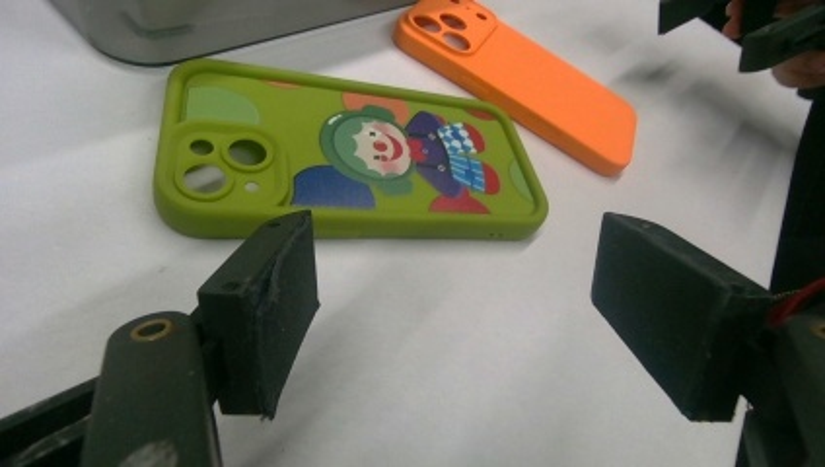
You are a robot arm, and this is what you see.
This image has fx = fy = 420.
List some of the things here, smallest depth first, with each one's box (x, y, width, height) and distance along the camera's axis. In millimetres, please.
- green phone case: [154, 58, 395, 181], 150 mm
- orange phone case: [393, 0, 243, 175], 241 mm

